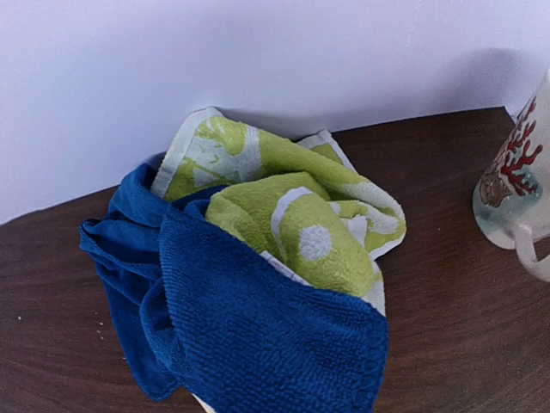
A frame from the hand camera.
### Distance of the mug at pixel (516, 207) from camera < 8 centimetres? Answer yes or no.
No.

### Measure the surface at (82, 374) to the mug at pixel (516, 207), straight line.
Straight line: 38.5 centimetres.

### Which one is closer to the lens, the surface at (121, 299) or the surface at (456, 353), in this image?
Pretty sure it's the surface at (456, 353).

